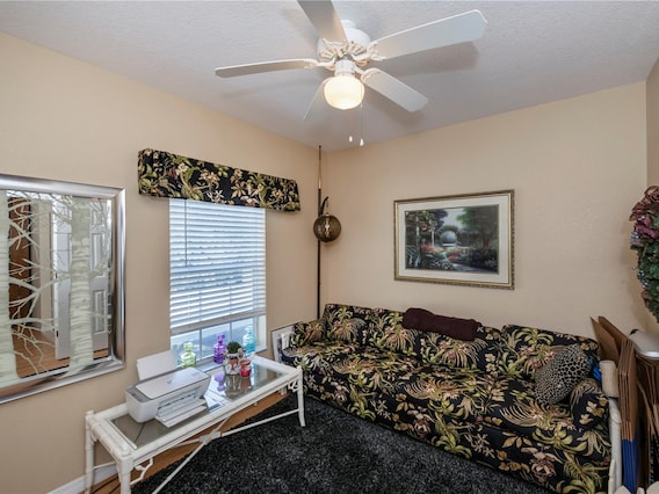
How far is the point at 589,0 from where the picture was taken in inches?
57.4

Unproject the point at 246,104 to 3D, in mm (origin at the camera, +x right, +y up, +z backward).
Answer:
(-693, 1190, -2588)

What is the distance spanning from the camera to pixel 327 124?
9.81 feet

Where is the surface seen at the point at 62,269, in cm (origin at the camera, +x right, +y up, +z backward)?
(-164, -14, -190)

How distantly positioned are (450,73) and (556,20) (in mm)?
624

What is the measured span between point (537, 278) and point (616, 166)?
100cm

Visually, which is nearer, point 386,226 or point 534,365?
point 534,365

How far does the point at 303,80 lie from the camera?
2.19 meters

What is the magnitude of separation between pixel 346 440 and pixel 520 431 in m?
1.17

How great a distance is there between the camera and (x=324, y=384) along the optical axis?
2.73 m

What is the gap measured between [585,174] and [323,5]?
2.42 meters

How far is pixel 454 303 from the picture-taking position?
3.03m

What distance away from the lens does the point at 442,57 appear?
1.92 meters

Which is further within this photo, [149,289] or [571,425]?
[149,289]

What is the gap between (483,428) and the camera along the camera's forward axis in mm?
1971

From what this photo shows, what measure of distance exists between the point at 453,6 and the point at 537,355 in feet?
7.70

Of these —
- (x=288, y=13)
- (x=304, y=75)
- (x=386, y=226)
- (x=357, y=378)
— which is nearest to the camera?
(x=288, y=13)

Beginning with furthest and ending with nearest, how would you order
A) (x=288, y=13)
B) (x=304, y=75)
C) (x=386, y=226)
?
(x=386, y=226) > (x=304, y=75) > (x=288, y=13)

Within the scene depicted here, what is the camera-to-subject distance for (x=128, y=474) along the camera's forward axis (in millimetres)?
1510

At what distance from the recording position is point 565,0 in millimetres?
1456

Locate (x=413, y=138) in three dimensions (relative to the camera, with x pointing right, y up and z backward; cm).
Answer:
(89, 115, -326)

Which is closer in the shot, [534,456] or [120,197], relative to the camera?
[534,456]

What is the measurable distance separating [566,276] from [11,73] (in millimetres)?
3954
